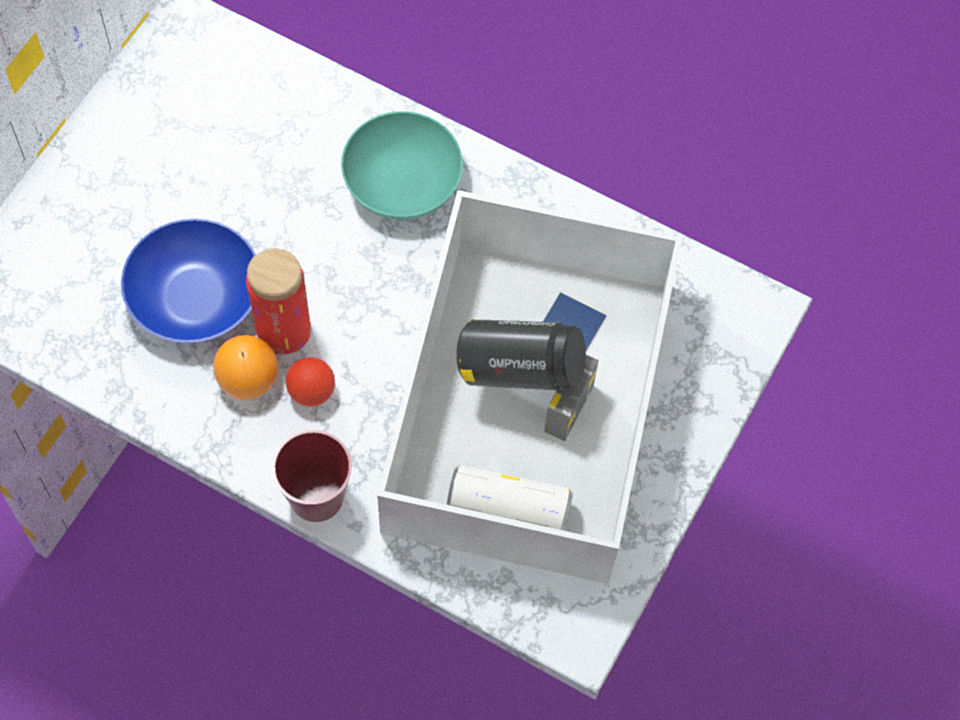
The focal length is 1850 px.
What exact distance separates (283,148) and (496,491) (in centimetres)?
53.6

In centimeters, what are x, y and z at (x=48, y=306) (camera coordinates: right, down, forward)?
(-50.6, -6.3, 217.3)

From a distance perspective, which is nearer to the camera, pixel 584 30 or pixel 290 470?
pixel 290 470

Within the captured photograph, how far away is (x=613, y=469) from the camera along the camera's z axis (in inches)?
82.73

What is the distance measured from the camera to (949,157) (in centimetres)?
328.3

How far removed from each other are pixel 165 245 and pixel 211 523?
87.5 cm

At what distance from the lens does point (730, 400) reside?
7.034 feet

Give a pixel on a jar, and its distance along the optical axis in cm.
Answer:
(279, 300), 203.1 cm

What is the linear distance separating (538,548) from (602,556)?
7.1cm

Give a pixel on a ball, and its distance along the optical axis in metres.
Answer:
(310, 381), 2.082 metres

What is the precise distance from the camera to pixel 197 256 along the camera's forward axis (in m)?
2.197

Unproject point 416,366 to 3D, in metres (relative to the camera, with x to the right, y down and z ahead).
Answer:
(-0.069, 0.007, 2.021)

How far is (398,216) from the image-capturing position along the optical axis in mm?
2182

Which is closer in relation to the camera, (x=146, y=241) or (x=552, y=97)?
(x=146, y=241)

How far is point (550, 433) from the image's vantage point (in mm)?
2113

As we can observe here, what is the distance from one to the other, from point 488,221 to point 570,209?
0.455ft

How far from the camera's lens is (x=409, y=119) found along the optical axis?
7.382ft

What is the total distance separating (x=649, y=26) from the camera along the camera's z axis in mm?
3385
